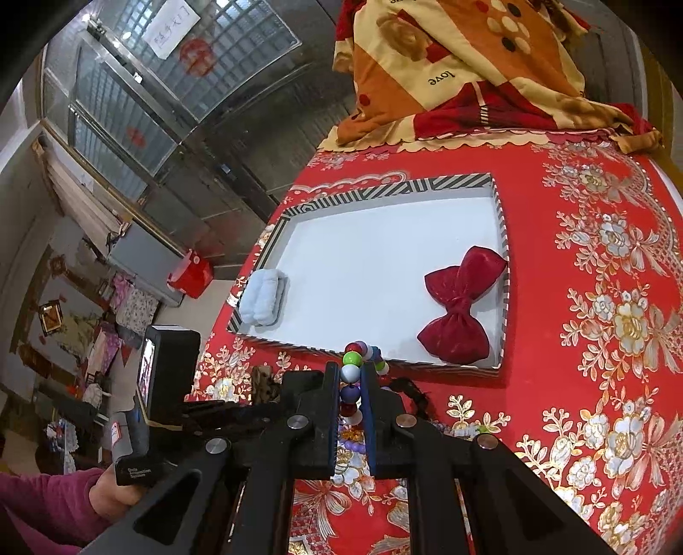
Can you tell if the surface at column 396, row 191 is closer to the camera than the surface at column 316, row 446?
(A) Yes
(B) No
B
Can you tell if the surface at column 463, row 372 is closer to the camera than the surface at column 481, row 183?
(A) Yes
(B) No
A
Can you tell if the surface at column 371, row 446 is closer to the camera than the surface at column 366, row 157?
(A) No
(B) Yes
B
